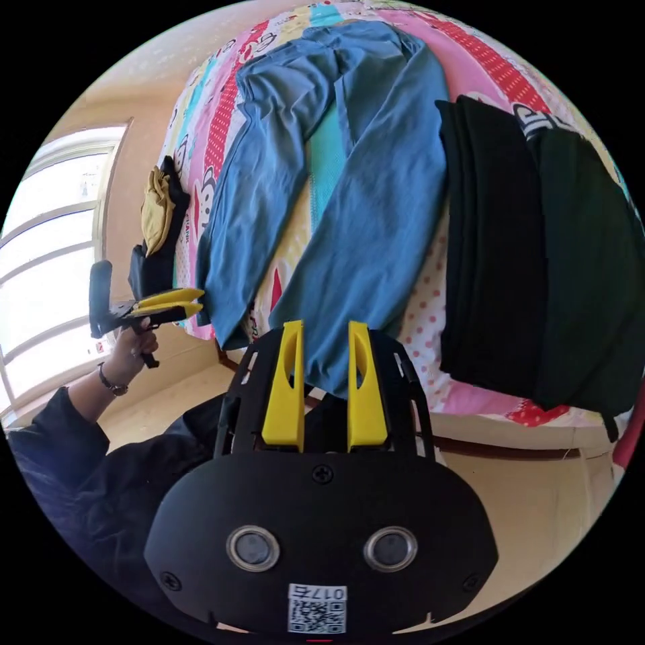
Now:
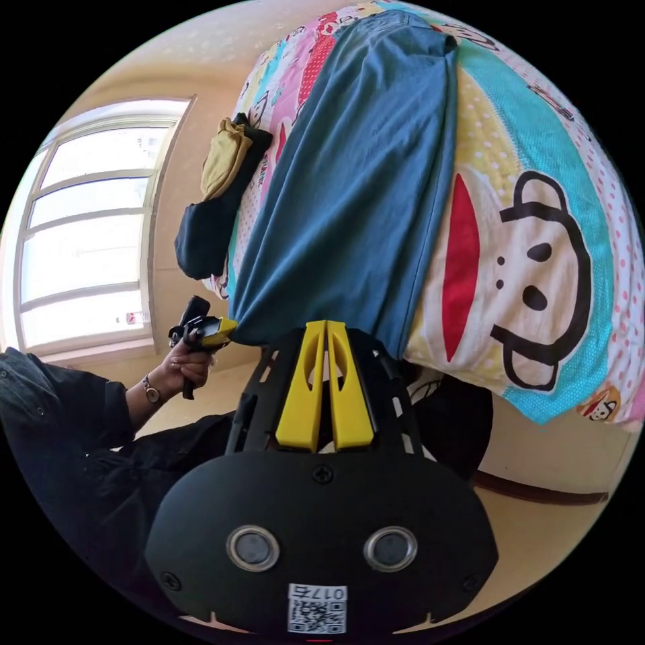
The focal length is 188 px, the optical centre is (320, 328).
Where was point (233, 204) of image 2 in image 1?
[170, 254]
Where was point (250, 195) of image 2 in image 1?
[181, 248]
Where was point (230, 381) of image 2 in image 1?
[193, 387]
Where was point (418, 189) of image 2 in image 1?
[256, 280]
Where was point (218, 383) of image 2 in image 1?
[184, 391]
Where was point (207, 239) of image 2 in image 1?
[156, 283]
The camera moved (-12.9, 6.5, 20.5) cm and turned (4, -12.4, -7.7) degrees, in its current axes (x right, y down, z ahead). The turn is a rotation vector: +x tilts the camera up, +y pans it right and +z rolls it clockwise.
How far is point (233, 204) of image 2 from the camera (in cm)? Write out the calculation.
Match in image 1: (170, 254)
Lens distortion: too large to triangulate
Depth by eye ≈ 43.5 cm
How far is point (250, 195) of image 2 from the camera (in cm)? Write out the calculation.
Match in image 1: (181, 248)
Lens distortion: too large to triangulate
Depth by eye ≈ 40.2 cm
